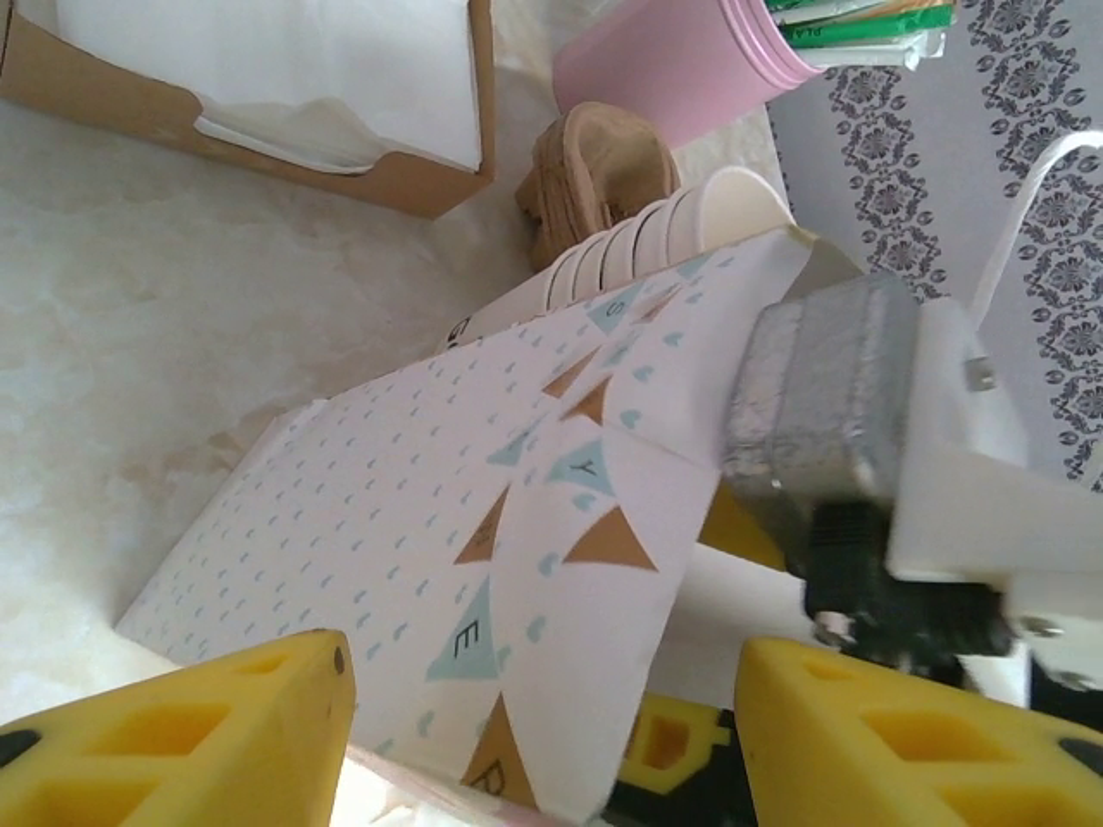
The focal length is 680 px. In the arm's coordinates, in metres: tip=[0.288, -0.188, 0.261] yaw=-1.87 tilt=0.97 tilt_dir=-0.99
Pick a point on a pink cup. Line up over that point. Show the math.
Pink cup: pixel (686, 64)
Going straight down, the gripper lands at: (170, 611)
Gap right in the picture: about 0.237 m
Gap up in the picture: about 0.324 m
Picture right, in the arm's axes = (cos(yaw), sin(yaw)) = (cos(-1.87), sin(-1.87)) = (-0.295, -0.956)
Picture up, in the arm's axes = (-sin(yaw), cos(yaw)) = (0.956, -0.295)
Move = gap right * picture right + gap up * picture up = 0.237 * (-0.295, -0.956) + 0.324 * (0.956, -0.295) = (0.240, -0.322) m
New position = tip + move = (0.288, -0.188) + (0.240, -0.322) = (0.528, -0.510) m
Distance to move = sqrt(0.240^2 + (-0.322)^2) = 0.402 m
Lined up before moving (within 0.02 m)? 0.402 >= 0.02, so no
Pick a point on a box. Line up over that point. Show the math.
Box: pixel (47, 76)
Going straight down, the gripper lands at: (170, 611)
Gap right in the picture: about -0.061 m
Gap up in the picture: about 0.194 m
Picture right, in the arm's axes = (cos(yaw), sin(yaw)) = (cos(-1.87), sin(-1.87)) = (-0.295, -0.956)
Picture up, in the arm's axes = (-sin(yaw), cos(yaw)) = (0.956, -0.295)
Move = gap right * picture right + gap up * picture up = -0.061 * (-0.295, -0.956) + 0.194 * (0.956, -0.295) = (0.203, 0.001) m
New position = tip + move = (0.288, -0.188) + (0.203, 0.001) = (0.491, -0.187) m
Distance to move = sqrt(0.203^2 + 0.001^2) = 0.203 m
Lined up before moving (within 0.02 m)? 0.203 >= 0.02, so no
